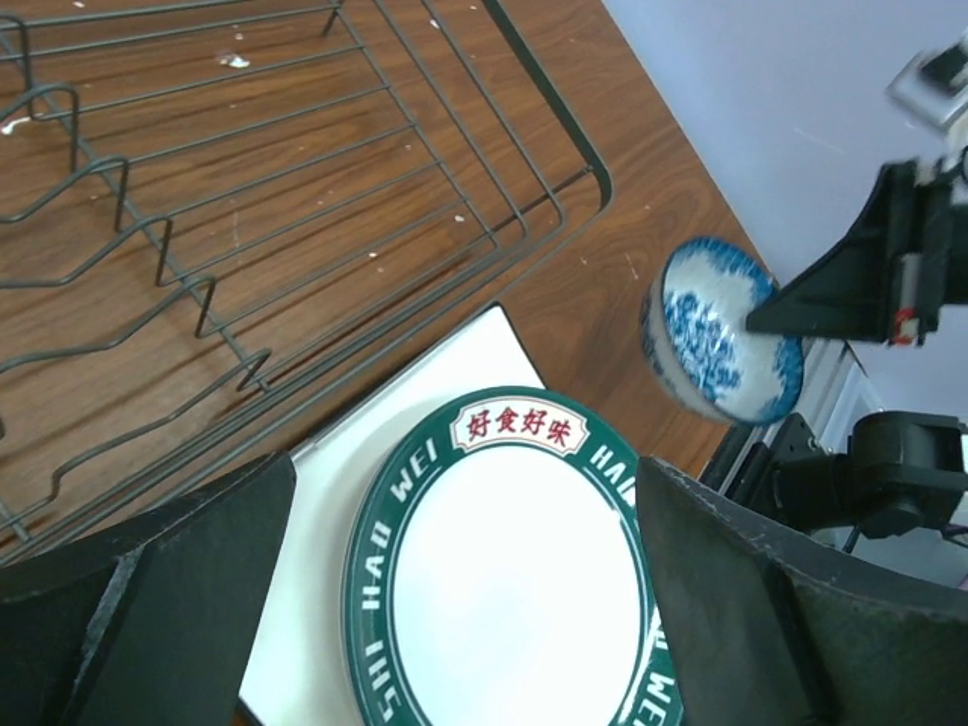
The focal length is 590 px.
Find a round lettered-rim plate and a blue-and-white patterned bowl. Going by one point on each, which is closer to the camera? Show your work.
Round lettered-rim plate: pixel (499, 604), depth ~ 27.6 cm
Blue-and-white patterned bowl: pixel (731, 374), depth ~ 37.2 cm
Compare the depths: 27.6 < 37.2
Answer: round lettered-rim plate
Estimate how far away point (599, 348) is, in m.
0.475
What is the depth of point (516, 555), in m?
0.289
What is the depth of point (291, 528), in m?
0.229
